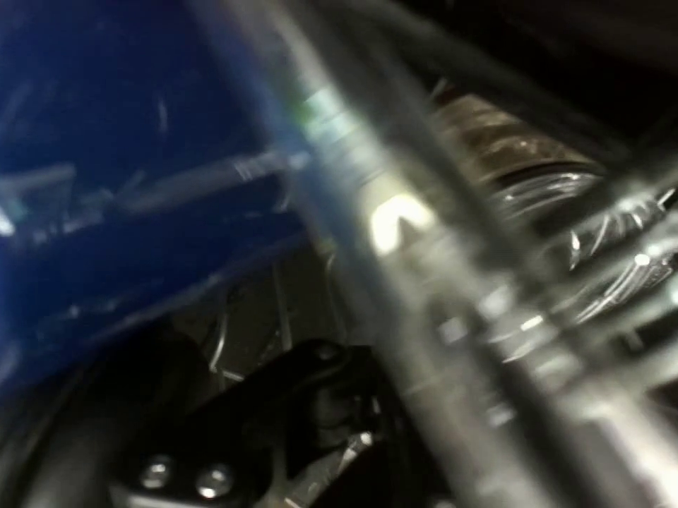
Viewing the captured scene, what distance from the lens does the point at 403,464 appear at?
80mm

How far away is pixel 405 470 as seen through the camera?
0.255 feet

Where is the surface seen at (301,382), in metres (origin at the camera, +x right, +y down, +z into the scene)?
(-0.008, 0.027, 0.108)

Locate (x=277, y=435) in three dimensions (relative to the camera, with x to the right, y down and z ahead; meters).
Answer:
(-0.012, 0.035, 0.100)

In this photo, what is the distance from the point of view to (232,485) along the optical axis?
0.085m

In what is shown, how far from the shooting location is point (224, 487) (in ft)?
0.279

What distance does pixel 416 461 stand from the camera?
0.260ft

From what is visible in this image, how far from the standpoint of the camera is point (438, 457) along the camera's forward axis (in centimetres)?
8.0

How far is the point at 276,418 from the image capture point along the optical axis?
9.9 cm

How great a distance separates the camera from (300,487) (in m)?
0.111

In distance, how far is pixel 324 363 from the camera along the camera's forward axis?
0.115m
